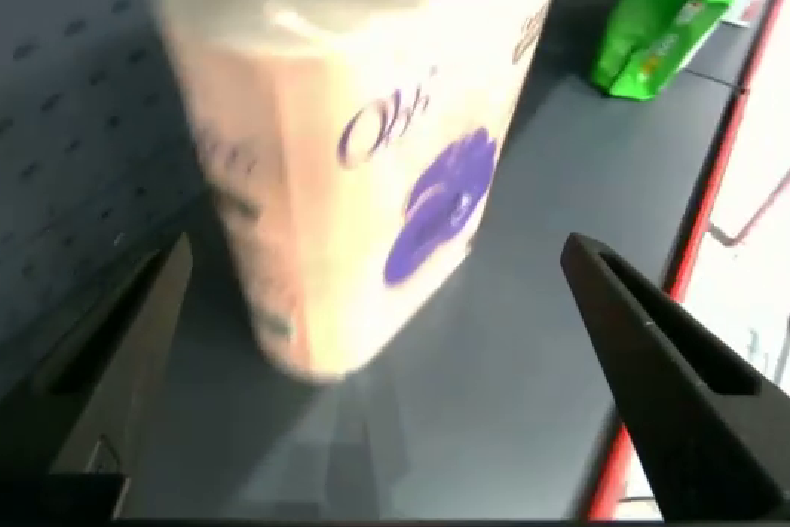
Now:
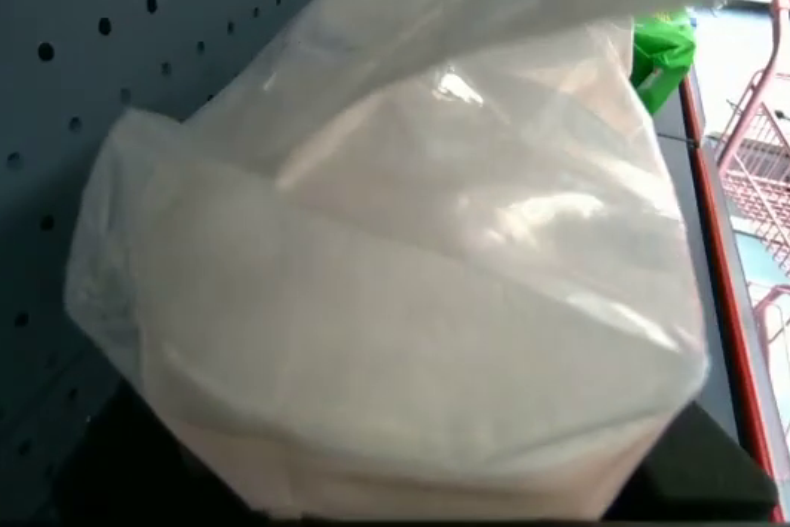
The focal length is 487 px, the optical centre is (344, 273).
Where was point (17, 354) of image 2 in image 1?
[147, 127]
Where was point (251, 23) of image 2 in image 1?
out of view
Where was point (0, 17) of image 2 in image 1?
out of view
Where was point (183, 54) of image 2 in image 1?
out of view
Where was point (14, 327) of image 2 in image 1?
[148, 107]
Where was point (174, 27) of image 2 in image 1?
out of view
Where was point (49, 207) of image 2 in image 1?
hidden
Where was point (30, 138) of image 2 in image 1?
out of view
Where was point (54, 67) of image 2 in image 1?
out of view
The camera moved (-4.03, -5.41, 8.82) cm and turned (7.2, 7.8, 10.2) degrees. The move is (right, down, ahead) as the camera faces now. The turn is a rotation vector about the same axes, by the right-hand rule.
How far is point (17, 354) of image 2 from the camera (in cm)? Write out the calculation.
Match in image 1: (147, 127)
Lens distortion: small
Without the rotation = (147, 127) rotated by (-7.2, -7.8, -10.2) degrees = (52, 228)
Shift in y = 228 - 354 = -126 px
Pixels from centre = 228 - 273 = -45 px
Depth = (focal length * move down - pixels from centre * move ahead) / shift = (487 * (-5.41) - (-45) * 8.82) / (-126) = (-2634.67 - (-396.9)) / (-126) = -2237.77 / (-126) = 17.8 cm
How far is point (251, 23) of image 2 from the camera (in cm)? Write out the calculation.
Match in image 1: out of view, so can't triangulate
Depth ≈ 25.0 cm
